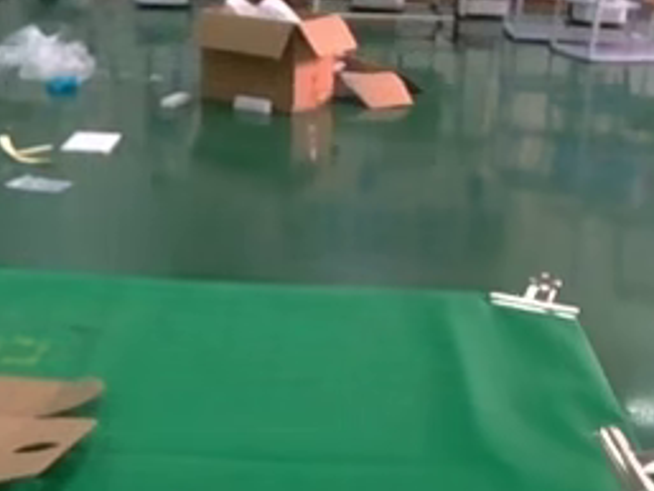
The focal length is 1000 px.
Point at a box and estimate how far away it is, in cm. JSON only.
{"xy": [255, 57], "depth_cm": 446.3}
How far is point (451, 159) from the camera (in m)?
4.007
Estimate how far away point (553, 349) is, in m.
0.794
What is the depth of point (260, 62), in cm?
446.5
